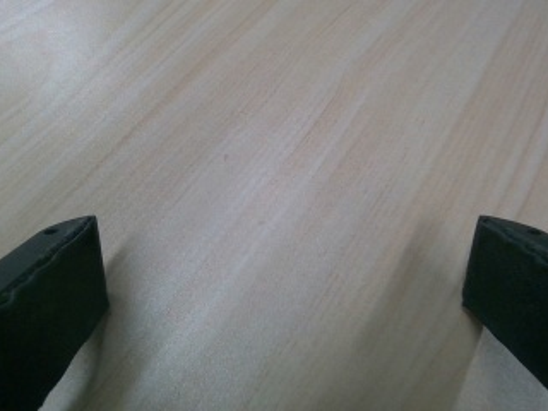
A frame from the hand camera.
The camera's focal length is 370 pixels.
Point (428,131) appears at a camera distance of 0.130m.
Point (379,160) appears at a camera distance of 0.124m.
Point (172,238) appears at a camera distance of 0.107m.
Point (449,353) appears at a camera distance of 0.098m.
